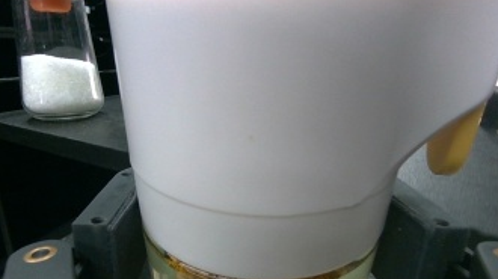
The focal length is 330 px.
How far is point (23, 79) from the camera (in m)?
0.261
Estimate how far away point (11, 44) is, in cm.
110.7
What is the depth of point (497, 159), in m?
0.192
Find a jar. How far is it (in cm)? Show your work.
Location: (62, 95)
Edges: (18, 54), (91, 45)
Size in the image = sqrt((91 - 18)^2 + (54 - 45)^2) = 74 px
Actual size: about 5.6 cm
Distance = focal length * actual size / size in the image = 330 * 5.6 / 74 = 25.0 cm
